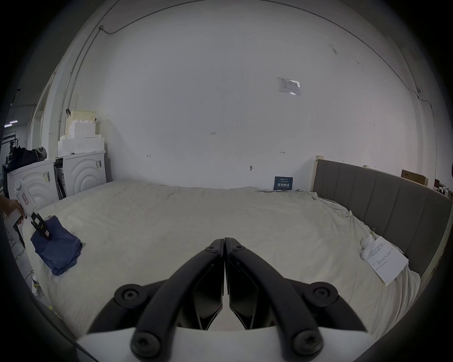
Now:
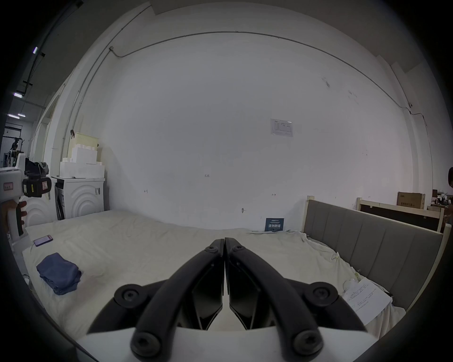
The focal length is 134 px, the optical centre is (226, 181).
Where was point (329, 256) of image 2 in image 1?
[342, 214]
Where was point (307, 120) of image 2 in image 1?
[314, 81]
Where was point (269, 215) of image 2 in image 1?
[278, 174]
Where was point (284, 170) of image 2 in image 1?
[293, 128]
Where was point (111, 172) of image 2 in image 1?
[112, 143]
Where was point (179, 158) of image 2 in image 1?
[183, 117]
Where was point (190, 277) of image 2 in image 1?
on the gripper
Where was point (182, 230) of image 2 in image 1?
[190, 190]
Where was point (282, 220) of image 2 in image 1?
[290, 179]
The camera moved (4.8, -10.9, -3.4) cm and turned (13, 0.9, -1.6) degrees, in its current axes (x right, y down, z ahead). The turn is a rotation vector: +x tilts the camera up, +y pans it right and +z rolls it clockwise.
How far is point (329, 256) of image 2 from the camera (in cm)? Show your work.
Same point in image 1: (342, 214)
Lens distortion: too large to triangulate
Estimated depth ≈ 54.4 cm
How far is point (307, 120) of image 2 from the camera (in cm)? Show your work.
Same point in image 1: (314, 81)
Lens distortion: too large to triangulate
Estimated depth ≈ 114.8 cm
